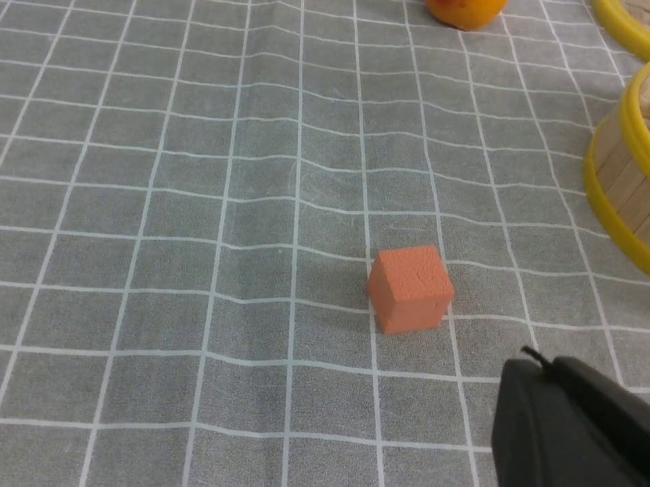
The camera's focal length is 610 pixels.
**Estimate the distance between the camera and the spot at pixel (266, 47).**
The camera's distance to the spot at pixel (266, 47) comes out to 19.9 in.

**what depth is the spot at pixel (283, 214) at**
The camera depth at the spot at pixel (283, 214) is 15.5 in.

**What distance separates the spot at pixel (342, 84) from the camera?**
Along the camera's viewing axis, the spot at pixel (342, 84) is 19.6 in out.

